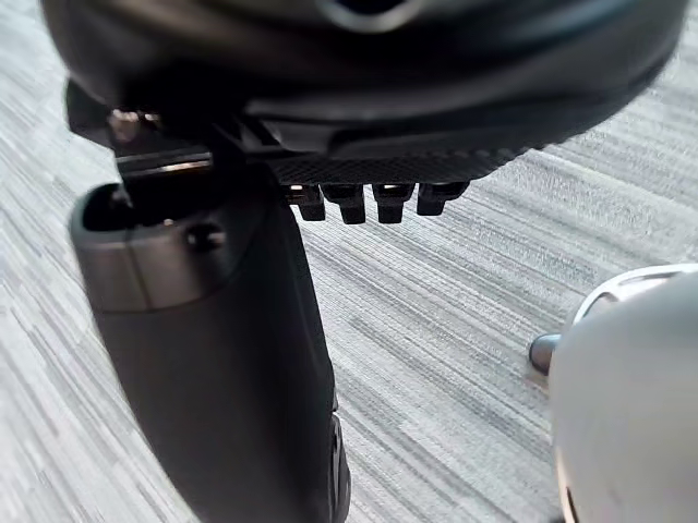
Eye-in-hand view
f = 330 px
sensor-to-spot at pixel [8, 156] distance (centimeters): 112.9
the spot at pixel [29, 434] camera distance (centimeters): 88.9
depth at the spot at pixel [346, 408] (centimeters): 60.5
